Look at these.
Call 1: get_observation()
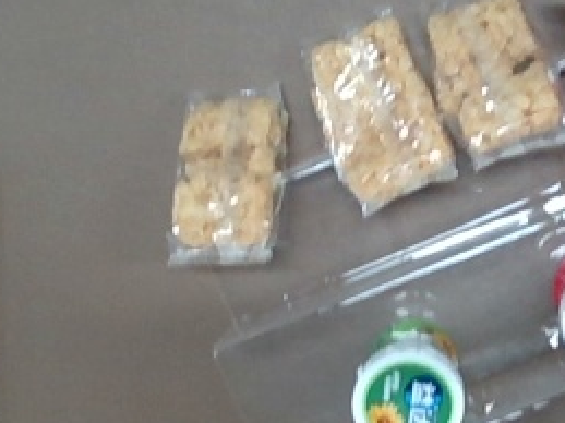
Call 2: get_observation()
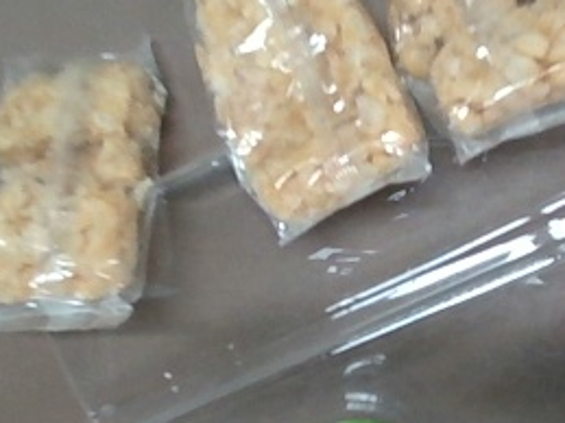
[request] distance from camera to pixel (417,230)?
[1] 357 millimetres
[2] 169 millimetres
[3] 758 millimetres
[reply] [1] 357 millimetres
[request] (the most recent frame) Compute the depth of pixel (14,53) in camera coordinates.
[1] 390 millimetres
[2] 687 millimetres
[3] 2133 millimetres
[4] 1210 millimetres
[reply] [1] 390 millimetres
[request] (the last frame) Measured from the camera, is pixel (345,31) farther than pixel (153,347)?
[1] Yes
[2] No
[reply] [2] No
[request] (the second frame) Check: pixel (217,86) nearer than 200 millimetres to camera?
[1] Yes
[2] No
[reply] [2] No
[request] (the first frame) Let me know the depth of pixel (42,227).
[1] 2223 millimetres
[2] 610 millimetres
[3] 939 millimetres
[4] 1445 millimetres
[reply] [2] 610 millimetres
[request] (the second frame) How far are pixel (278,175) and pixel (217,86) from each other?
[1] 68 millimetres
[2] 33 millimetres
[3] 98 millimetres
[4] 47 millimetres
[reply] [4] 47 millimetres
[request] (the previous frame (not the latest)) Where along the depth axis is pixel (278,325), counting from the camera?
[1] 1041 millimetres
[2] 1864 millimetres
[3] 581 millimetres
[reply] [3] 581 millimetres
